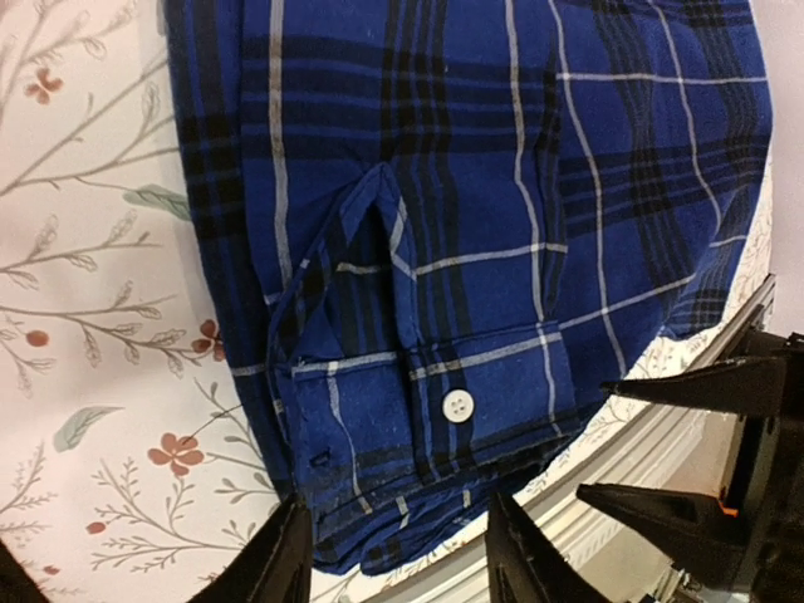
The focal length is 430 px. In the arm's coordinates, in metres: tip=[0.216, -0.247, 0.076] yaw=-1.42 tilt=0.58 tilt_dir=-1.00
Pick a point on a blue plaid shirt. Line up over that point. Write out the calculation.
Blue plaid shirt: pixel (472, 197)
Spot straight below the gripper: (313, 413)
Error right in the image ≈ 0.068 m
Error up in the image ≈ 0.072 m
Image right, in the arm's axes = (cos(yaw), sin(yaw)) = (cos(-1.42), sin(-1.42)) = (0.150, -0.989)
Image up, in the arm's axes = (-sin(yaw), cos(yaw)) = (0.989, 0.150)
Move = error right × image right + error up × image up = 0.068 × (0.150, -0.989) + 0.072 × (0.989, 0.150) = (0.081, -0.056) m
Target = tip + move = (0.216, -0.247) + (0.081, -0.056) = (0.297, -0.303) m
Distance to move = √(0.081² + (-0.056)²) = 0.098 m
Lined up already (within 0.02 m)? 0.098 ≥ 0.02, so no
